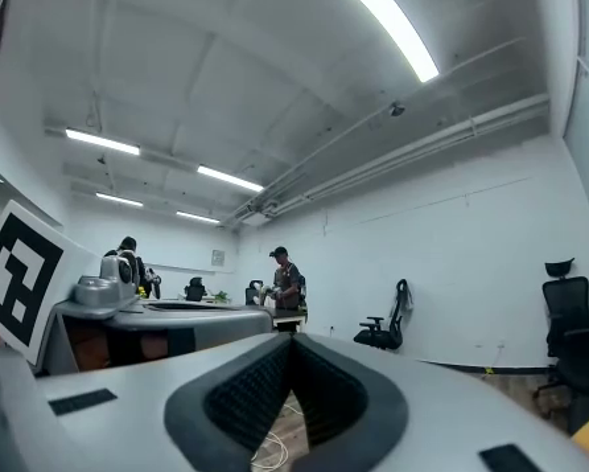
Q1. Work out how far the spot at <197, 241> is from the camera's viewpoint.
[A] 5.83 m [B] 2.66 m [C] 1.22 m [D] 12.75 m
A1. [A]

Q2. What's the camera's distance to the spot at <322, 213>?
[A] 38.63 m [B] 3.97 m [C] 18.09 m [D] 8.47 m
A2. [B]

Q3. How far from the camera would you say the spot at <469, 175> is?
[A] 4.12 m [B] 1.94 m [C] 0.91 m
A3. [B]

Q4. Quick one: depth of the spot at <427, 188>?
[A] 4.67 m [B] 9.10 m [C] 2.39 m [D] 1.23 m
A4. [C]

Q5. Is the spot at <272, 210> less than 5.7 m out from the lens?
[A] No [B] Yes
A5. [B]

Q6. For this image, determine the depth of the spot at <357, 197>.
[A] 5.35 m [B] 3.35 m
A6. [B]

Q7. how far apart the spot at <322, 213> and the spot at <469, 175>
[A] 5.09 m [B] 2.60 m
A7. [B]

